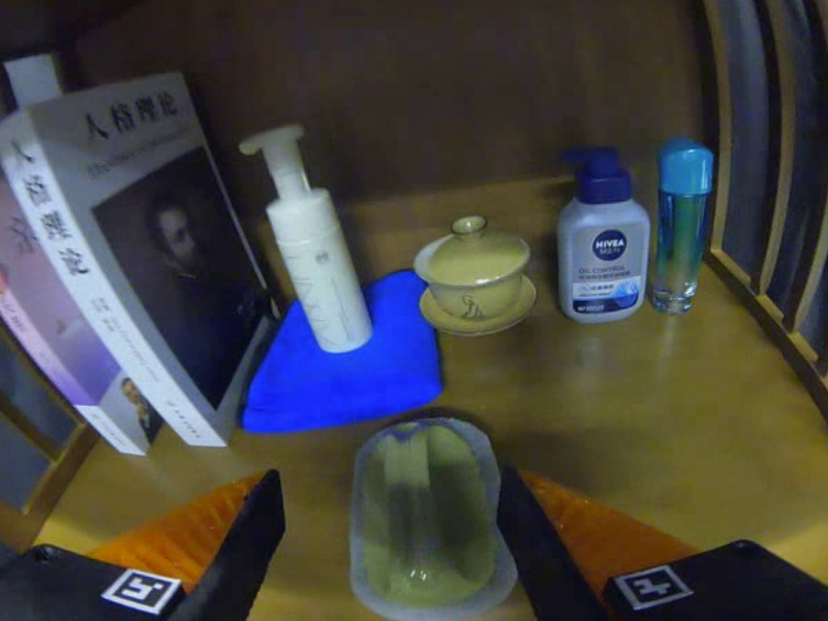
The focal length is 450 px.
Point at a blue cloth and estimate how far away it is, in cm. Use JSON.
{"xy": [315, 388], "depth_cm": 28.8}
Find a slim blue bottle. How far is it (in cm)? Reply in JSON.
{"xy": [683, 160], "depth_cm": 22.7}
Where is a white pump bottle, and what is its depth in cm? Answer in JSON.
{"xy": [304, 215], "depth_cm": 27.7}
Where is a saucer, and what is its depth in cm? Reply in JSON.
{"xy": [457, 326], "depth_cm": 32.6}
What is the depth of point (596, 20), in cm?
25.0
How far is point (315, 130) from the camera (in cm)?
33.6
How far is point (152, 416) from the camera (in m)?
0.303
